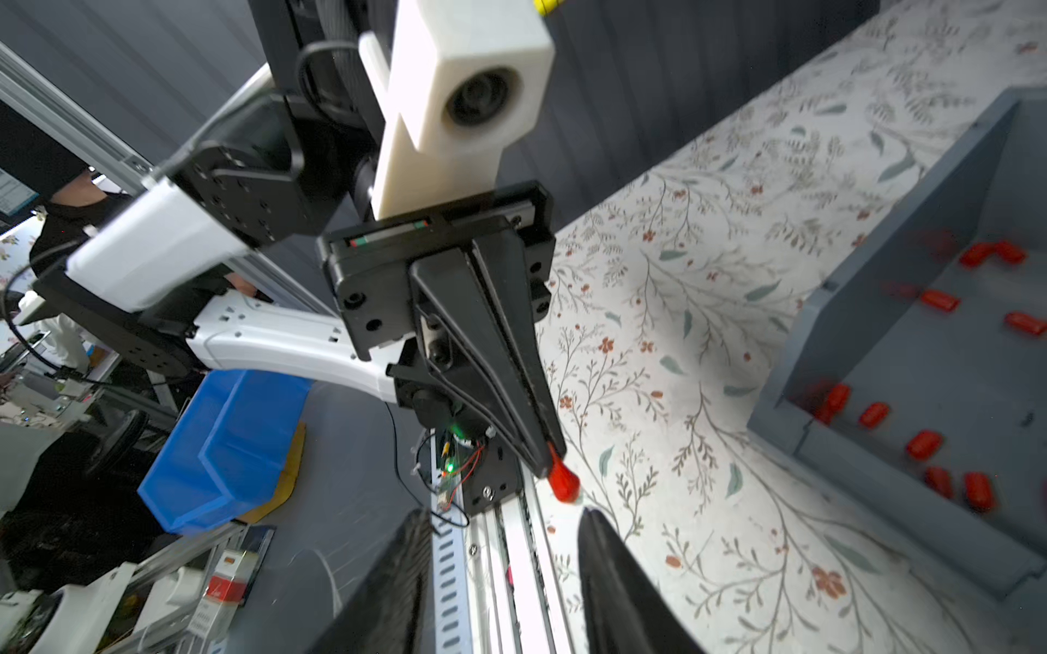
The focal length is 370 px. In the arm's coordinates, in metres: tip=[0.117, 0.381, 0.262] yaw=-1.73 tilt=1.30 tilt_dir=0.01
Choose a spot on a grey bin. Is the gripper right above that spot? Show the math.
Grey bin: at (932, 344)
Where the gripper would land: (693, 650)
Offset right in the picture: about 0.222 m
Offset up in the picture: about 0.154 m
Picture right, in the arm's axes = (cos(yaw), sin(yaw)) = (cos(-1.73), sin(-1.73)) = (-0.159, -0.987)
Picture up, in the arm's axes = (-sin(yaw), cos(yaw)) = (0.987, -0.159)
Move = offset right * picture right + offset up * picture up = 0.222 * (-0.159, -0.987) + 0.154 * (0.987, -0.159) = (0.117, -0.244) m
New position = tip + move = (0.117, 0.381) + (0.117, -0.244) = (0.234, 0.137) m
Length of the move = sqrt(0.117^2 + (-0.244)^2) = 0.271 m
Lined up (within 0.02 m)? 0.271 >= 0.02, so no
